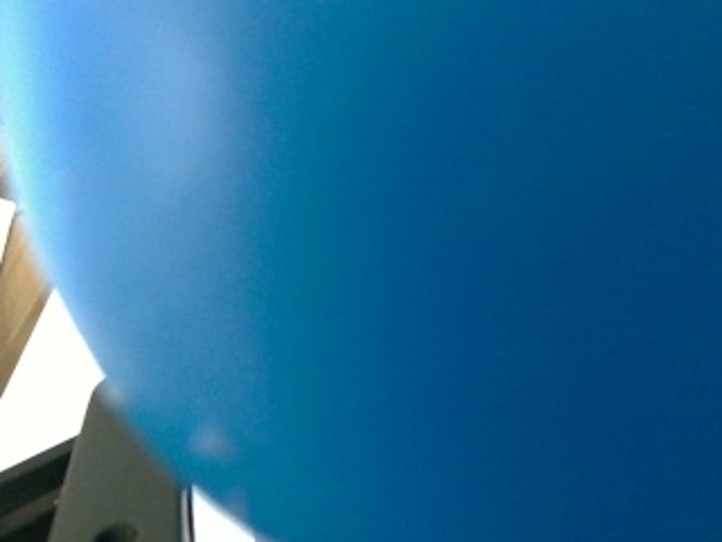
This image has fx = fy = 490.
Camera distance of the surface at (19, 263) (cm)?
about 32.8cm
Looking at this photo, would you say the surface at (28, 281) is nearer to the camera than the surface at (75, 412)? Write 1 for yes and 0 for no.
0
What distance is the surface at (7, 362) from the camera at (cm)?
about 30.3cm
